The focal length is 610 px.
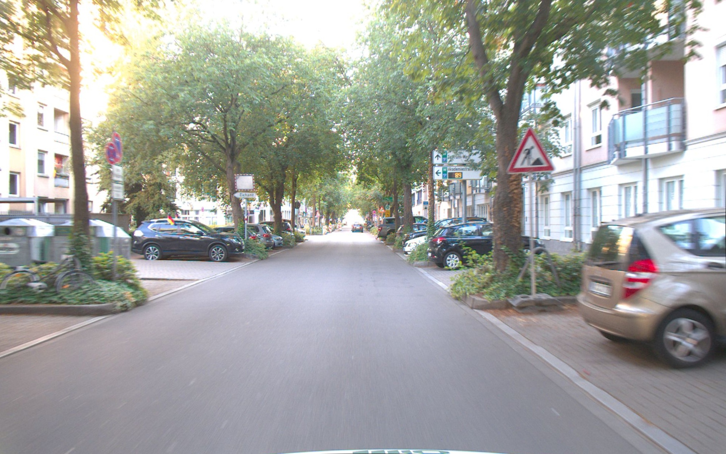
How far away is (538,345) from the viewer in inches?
307

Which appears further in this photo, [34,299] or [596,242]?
[34,299]

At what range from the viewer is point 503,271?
453 inches

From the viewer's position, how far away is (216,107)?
24154 mm

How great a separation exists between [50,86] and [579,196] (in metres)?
18.7

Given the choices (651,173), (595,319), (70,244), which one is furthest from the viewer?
(651,173)

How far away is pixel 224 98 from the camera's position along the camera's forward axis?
24468 millimetres

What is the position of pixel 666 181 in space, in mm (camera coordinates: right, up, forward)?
(8710, 1156, 17874)

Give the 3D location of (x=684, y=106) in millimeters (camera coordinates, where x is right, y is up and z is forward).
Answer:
(8485, 2989, 16409)

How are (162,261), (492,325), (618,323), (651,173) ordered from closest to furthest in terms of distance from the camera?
(618,323) → (492,325) → (651,173) → (162,261)

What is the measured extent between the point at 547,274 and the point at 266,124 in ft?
61.1

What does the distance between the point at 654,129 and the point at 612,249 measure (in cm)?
1139

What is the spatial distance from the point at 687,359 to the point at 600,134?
1822 centimetres

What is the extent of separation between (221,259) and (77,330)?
16211 mm

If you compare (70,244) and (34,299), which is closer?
(34,299)

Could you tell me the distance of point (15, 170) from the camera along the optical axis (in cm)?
3549

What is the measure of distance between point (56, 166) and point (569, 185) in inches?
1284

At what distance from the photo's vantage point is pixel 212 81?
24.0 metres

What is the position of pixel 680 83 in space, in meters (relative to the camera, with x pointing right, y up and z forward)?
(9.36, 4.01, 18.36)

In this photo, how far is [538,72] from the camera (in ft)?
41.6

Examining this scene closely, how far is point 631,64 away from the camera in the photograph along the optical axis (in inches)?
429

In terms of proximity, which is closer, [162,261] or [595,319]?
[595,319]

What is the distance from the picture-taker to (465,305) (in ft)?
37.7
